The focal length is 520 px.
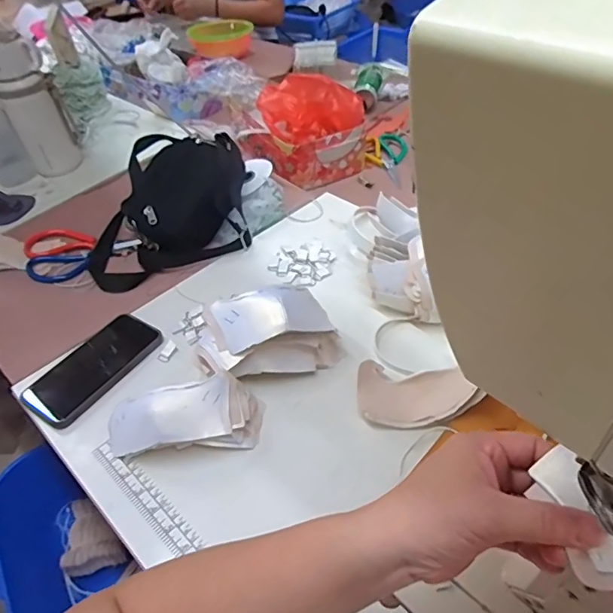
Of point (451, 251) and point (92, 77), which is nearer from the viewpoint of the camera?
point (451, 251)

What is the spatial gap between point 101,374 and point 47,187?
454mm

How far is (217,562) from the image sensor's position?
12.99 inches

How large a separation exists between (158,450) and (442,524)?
32.7 cm

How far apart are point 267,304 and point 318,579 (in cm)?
28.9

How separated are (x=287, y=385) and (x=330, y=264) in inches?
8.31

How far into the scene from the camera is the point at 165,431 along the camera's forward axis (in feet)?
1.607

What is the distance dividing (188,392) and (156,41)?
41.60 inches

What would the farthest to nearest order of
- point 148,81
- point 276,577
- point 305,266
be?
point 148,81 → point 305,266 → point 276,577

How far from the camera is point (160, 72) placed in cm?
118.4

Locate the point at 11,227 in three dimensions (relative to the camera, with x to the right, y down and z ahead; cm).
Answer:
(-46.6, -12.4, 81.5)

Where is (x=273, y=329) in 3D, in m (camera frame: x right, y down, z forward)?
(-0.033, 0.023, 0.523)

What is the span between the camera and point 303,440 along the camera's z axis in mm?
521

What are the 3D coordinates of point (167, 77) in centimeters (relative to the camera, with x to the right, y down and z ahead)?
(-32.2, -53.0, 119.5)

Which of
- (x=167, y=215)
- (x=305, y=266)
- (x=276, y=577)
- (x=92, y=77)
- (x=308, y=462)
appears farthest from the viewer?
(x=92, y=77)

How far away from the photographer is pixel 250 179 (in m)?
0.852

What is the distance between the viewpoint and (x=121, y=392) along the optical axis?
58.1 centimetres

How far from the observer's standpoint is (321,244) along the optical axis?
73.7 cm

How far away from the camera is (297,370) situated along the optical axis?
0.568 m

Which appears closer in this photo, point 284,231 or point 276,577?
point 276,577

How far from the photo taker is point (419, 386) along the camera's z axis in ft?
1.778

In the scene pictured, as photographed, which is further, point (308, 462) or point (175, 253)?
point (175, 253)

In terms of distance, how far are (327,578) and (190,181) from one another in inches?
25.55
